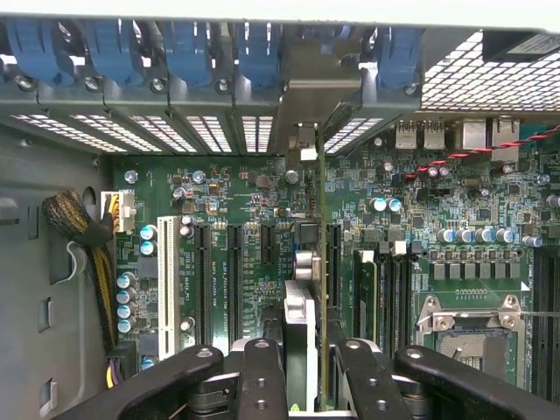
Less than 70 mm from the camera: is that where pixel 78,255 is?
no
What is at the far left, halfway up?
A bundle of cables
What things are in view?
Circuit board, expansion card, slots, cables, metal case, black gripper
Looking at this photo, what's the depth of the motherboard located at 236,201?
218 mm
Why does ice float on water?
Ice is less dense than liquid water, so it floats.
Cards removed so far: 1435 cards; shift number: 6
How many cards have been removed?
1435 cards
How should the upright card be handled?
Hold it by its edges and pull it straight out of its slot without bending it.
